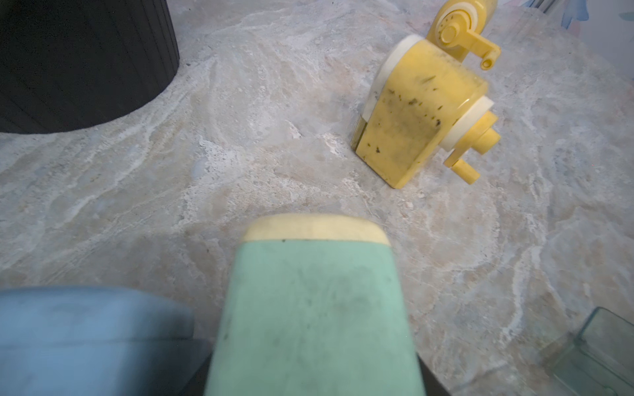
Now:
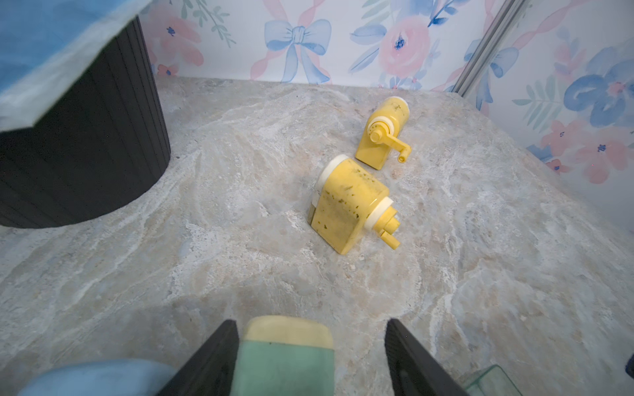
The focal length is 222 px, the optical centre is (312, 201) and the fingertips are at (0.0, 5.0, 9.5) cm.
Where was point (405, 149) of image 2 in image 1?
[492, 50]
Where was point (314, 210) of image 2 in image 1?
[365, 126]
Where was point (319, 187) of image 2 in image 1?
[379, 85]
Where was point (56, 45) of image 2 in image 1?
out of view
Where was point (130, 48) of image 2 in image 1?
out of view
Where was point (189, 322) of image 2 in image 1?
[205, 253]
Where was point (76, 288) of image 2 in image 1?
[69, 204]
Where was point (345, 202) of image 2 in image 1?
[420, 102]
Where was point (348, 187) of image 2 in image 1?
[429, 78]
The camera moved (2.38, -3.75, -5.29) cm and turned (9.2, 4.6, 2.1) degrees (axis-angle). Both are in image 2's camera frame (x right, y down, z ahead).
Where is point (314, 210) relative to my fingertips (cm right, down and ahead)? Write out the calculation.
In image 1: (365, 126)
Lens distortion: small, but non-square pixels can throw off triangulation
Estimated depth ≈ 24.3 cm
Right of the camera = (x − centre x) × depth / focal length = (314 − 312) × 24.3 / 222 = 0.2 cm
Down from the camera = (y − centre y) × depth / focal length = (210 − 201) × 24.3 / 222 = 1.0 cm
From the fingertips = (right, down, depth) − fingertips = (0.2, 1.0, 24.3) − (0.0, 5.0, 9.5) = (0.2, -4.0, 14.8) cm
Is that point where the fingertips would close? no
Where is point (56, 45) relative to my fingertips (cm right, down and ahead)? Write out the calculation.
In image 1: out of view, so can't triangulate
Estimated depth ≈ 11.2 cm
Right of the camera ≈ -13.0 cm
Down from the camera ≈ -7.4 cm
From the fingertips = (right, down, depth) − fingertips = (-13.0, -7.4, 11.2) − (0.0, 5.0, 9.5) = (-13.0, -12.4, 1.7) cm
Is that point where the fingertips would close? no
